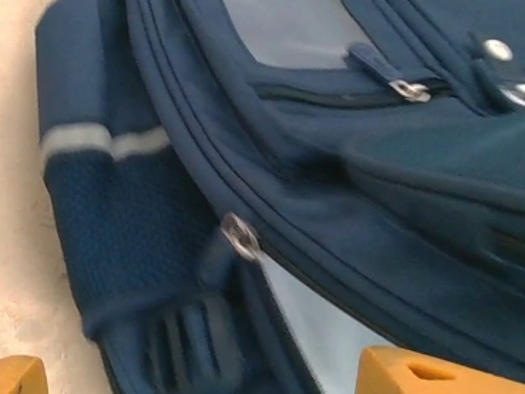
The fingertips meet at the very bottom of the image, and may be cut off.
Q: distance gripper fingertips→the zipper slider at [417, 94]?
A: approximately 20.1 centimeters
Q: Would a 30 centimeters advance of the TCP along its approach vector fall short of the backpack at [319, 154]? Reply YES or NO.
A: NO
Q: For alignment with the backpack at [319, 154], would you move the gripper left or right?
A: right
